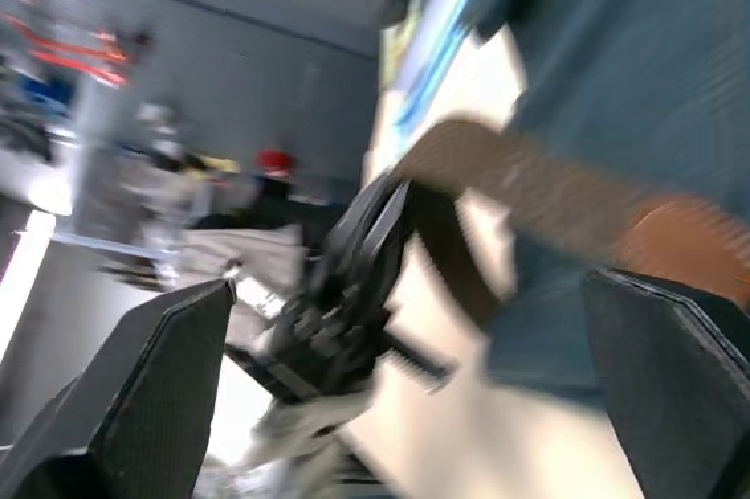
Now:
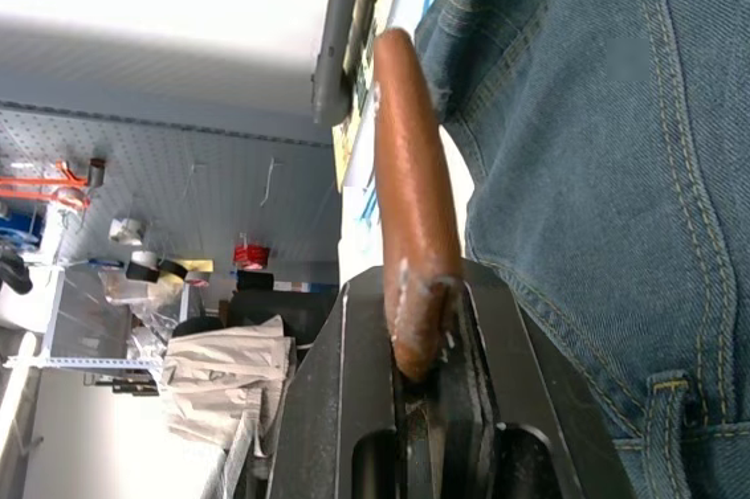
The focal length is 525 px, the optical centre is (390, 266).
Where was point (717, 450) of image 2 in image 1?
hidden
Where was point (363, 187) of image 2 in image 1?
[408, 91]
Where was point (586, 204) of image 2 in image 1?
[622, 101]
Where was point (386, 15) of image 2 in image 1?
out of view
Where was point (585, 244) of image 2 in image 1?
[614, 135]
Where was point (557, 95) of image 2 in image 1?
[616, 4]
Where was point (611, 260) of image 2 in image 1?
[634, 147]
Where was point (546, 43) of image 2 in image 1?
out of view
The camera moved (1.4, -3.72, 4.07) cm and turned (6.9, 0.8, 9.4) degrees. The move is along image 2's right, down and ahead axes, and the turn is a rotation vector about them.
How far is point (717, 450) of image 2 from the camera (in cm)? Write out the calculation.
Match in image 1: hidden, so can't triangulate
Depth by eye ~ 12.8 cm
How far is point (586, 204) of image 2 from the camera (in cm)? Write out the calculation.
Match in image 1: (622, 101)
Lens distortion: small
With the camera's turn undone = (622, 101) rotated by (-6.9, -0.8, -9.4) degrees = (582, 135)
Shift in y = 135 - 204 = -69 px
Pixels from centre = 135 - 266 = -131 px
Depth = (focal length * move down - pixels from centre * move ahead) / shift = (525 * (-3.72) - (-131) * 4.07) / (-69) = (-1953 - (-533.17)) / (-69) = -1419.83 / (-69) = 20.6 cm
